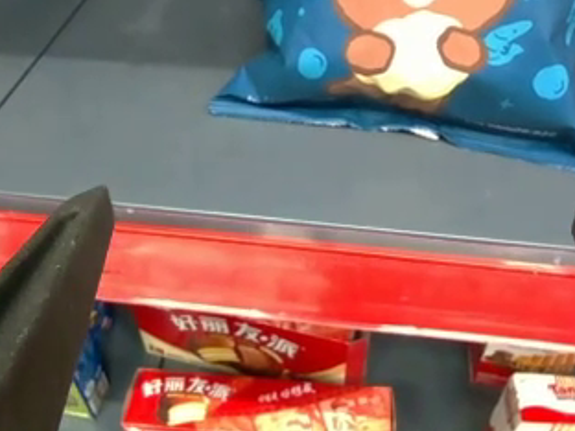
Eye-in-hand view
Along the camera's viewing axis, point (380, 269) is 10.7 inches out.
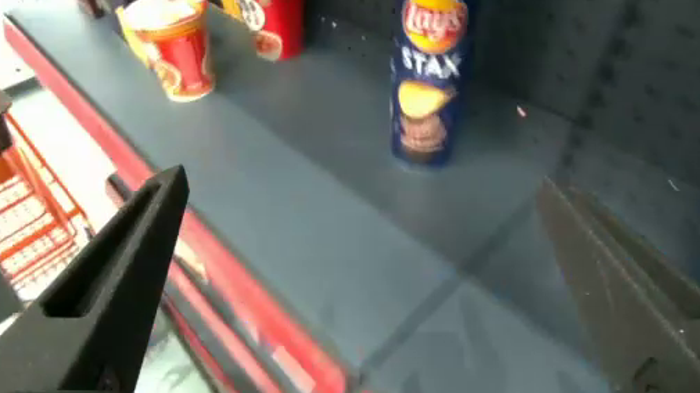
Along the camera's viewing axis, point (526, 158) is 17.7 inches out.
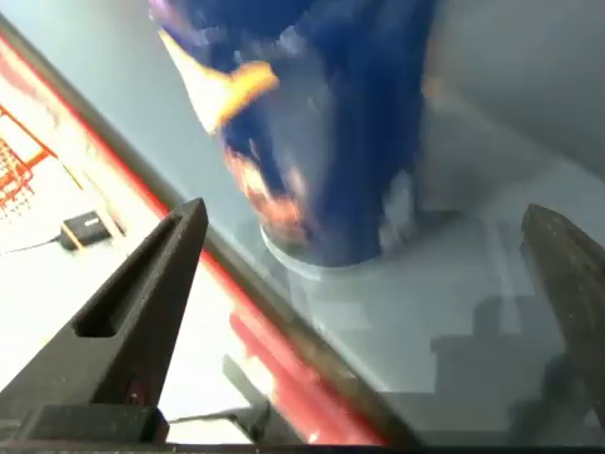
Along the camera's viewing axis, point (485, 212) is 6.7 inches out.
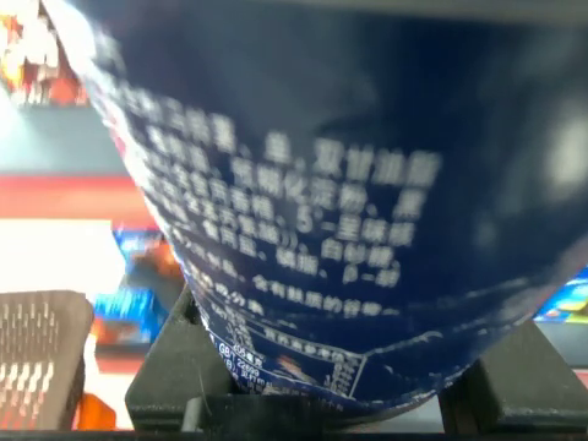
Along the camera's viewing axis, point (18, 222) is 13.2 inches out.
